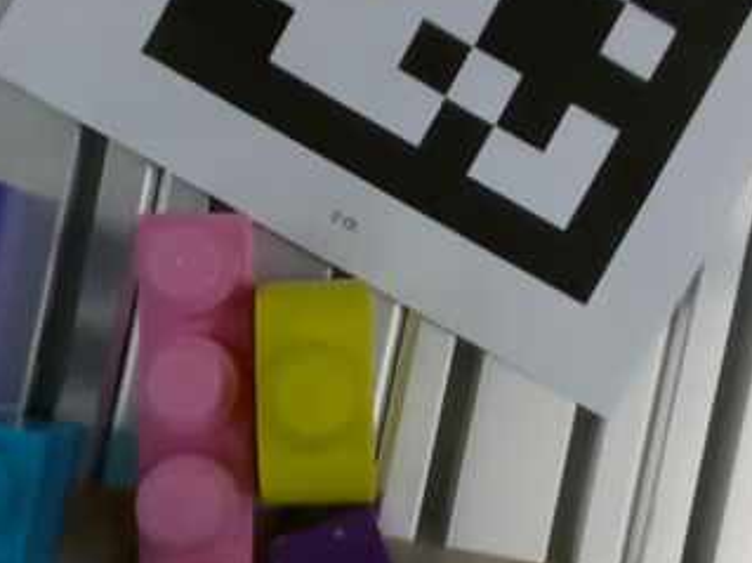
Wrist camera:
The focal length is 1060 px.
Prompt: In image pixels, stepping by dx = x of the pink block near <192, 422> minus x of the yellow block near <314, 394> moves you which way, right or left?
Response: Left.

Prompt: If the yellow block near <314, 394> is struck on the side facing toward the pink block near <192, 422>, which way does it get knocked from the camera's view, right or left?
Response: Right.

